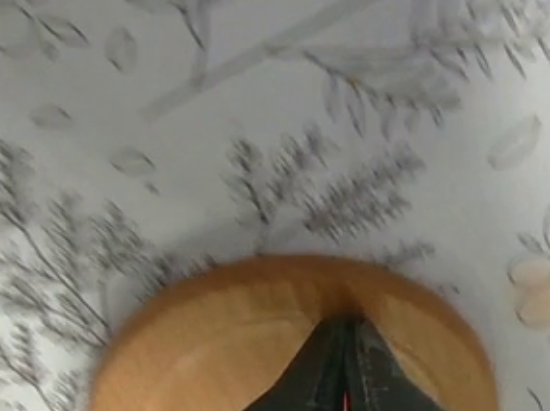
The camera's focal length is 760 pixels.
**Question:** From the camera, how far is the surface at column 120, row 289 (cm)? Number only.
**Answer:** 15.2

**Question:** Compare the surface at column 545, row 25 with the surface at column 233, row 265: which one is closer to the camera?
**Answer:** surface at column 545, row 25

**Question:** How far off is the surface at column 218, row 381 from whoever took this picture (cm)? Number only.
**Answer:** 15.7

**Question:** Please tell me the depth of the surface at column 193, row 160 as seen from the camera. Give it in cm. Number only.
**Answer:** 13.7

